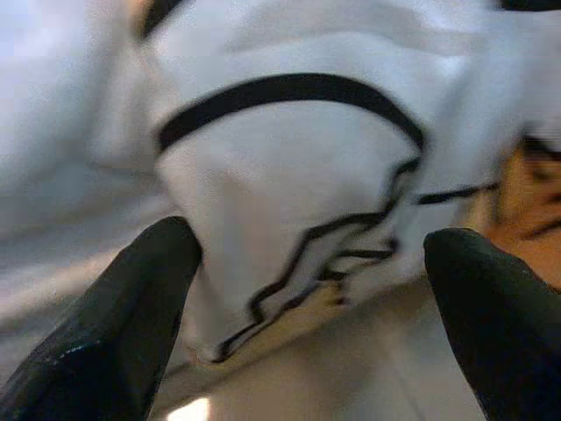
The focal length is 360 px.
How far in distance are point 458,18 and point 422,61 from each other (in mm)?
15

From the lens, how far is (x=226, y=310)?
11.5 cm

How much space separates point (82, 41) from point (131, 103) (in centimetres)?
1.5

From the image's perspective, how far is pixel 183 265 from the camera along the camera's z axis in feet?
0.28

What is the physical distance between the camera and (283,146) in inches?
3.35

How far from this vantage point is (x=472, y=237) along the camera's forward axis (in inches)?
3.51

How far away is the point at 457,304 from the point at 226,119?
2.65 inches

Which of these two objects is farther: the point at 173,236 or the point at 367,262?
the point at 367,262

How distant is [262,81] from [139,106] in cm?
2.9

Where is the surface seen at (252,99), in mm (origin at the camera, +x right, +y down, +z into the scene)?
(-7, -25, 79)

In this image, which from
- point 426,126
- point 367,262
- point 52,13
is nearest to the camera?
point 52,13

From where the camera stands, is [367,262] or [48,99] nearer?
[48,99]

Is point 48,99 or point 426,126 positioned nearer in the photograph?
point 48,99

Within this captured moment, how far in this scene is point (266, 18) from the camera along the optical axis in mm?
73

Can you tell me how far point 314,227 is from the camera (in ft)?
0.33

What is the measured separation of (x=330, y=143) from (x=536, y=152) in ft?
0.44

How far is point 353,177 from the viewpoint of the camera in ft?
0.32

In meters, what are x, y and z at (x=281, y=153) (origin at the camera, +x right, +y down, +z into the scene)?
(0.000, -0.014, 0.085)

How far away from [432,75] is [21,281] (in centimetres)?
13.5

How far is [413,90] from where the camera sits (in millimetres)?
95

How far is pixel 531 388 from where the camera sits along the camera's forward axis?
0.193 feet

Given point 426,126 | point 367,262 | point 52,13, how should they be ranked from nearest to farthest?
1. point 52,13
2. point 426,126
3. point 367,262

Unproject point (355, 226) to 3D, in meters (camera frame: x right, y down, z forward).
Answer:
(0.023, 0.004, 0.114)
